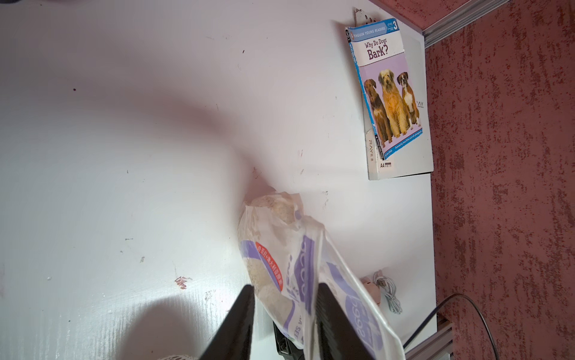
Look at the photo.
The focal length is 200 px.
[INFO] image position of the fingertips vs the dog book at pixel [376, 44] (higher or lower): Lower
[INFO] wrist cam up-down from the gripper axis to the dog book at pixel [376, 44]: Up by 5 inches
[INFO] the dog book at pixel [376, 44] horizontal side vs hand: Right
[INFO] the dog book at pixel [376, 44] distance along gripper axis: 15 inches
